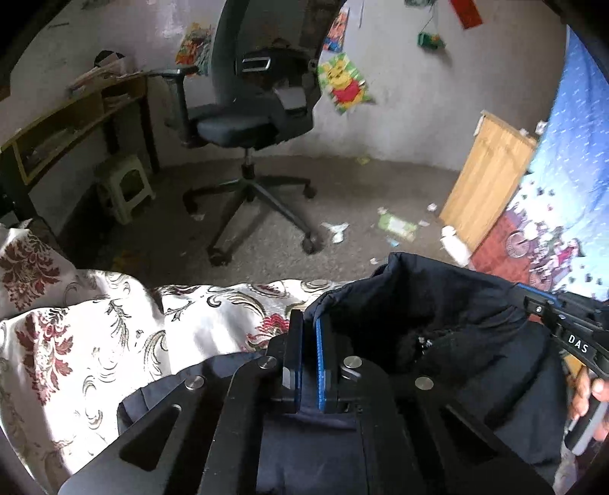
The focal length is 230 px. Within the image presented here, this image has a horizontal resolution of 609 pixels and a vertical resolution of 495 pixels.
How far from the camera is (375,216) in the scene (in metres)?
1.165

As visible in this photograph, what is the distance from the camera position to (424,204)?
4.364 ft

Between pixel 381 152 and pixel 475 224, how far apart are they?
0.954m

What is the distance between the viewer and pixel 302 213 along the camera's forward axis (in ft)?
3.630

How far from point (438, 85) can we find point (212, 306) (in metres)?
2.003

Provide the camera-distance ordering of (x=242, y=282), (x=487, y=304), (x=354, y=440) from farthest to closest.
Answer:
(x=242, y=282), (x=487, y=304), (x=354, y=440)

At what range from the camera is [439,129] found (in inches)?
59.47

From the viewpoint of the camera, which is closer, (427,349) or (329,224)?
(427,349)

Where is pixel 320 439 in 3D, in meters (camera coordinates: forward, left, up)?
(0.128, -0.010, -0.131)

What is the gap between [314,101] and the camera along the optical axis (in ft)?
2.154

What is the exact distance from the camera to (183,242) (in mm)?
896

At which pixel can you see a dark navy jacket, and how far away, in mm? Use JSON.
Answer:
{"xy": [457, 343], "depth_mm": 147}

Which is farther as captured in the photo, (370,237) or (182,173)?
(182,173)

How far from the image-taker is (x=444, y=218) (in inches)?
47.75

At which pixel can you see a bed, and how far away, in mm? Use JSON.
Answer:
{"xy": [114, 343], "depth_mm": 184}

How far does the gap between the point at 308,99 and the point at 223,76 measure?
0.993 feet

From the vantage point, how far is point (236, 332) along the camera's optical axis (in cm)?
22.3

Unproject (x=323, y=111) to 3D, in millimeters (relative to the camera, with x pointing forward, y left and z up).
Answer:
(1319, -109, 948)

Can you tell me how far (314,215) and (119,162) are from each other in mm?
1070
